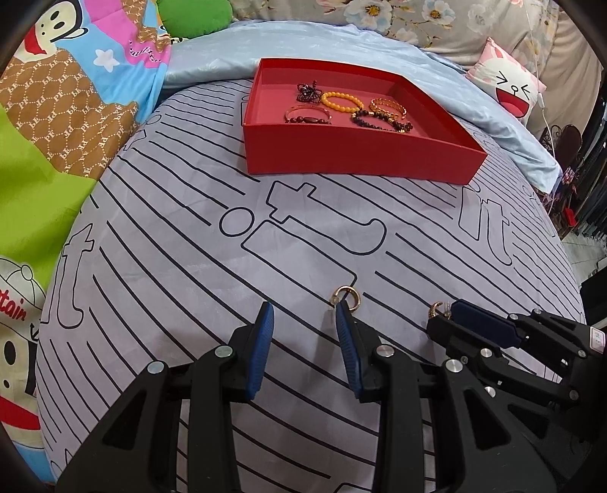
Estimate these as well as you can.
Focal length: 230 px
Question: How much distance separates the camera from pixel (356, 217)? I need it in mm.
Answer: Around 173 mm.

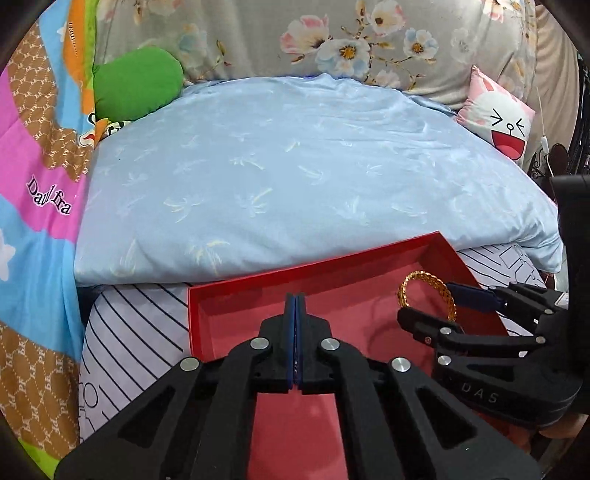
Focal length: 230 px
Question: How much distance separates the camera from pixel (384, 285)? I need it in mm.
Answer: Around 209 mm.

